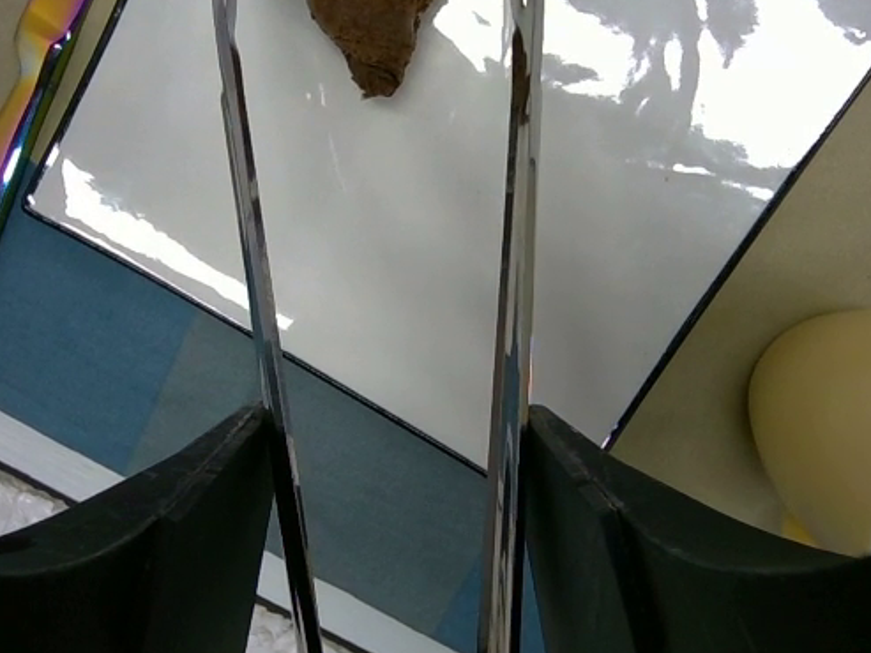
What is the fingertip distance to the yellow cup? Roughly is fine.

Around 12 centimeters to the yellow cup.

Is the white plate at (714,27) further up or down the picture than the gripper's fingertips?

In the picture, the white plate at (714,27) appears further up.

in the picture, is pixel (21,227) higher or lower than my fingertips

In the picture, pixel (21,227) appears higher than the fingertips.

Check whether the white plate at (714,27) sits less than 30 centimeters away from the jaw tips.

Yes

